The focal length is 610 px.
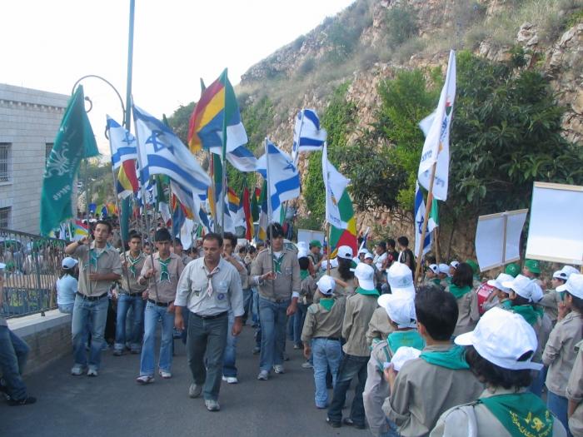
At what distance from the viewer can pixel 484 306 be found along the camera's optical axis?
7152mm

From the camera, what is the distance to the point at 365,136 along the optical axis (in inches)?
784

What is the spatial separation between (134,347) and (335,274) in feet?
10.7

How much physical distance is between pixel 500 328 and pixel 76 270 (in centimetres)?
750

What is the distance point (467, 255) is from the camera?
1661 centimetres

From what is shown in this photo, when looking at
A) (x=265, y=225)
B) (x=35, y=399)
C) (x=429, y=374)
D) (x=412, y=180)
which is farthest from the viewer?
(x=412, y=180)

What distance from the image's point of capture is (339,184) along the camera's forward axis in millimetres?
9023

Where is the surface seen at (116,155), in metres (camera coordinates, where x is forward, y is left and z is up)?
(10.27, 2.94, 1.06)

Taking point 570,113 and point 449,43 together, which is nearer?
point 570,113

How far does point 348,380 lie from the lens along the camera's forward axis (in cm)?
612

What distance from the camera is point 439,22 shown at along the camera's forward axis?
90.1 feet

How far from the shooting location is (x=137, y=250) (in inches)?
364

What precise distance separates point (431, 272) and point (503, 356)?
6983mm

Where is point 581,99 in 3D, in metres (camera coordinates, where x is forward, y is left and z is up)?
(14.27, -6.76, 2.78)

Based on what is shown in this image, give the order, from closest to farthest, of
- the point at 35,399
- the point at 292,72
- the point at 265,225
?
the point at 35,399
the point at 265,225
the point at 292,72

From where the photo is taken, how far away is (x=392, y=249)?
12.9 m

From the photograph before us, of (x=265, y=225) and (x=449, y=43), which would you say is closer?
(x=265, y=225)

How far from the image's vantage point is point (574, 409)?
4.32m

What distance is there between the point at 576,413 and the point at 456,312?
1606mm

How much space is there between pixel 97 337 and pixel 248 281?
233 centimetres

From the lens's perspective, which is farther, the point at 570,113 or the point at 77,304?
the point at 570,113

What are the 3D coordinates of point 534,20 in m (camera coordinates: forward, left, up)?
(17.75, -7.04, 5.75)

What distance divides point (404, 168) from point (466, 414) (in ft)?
47.5
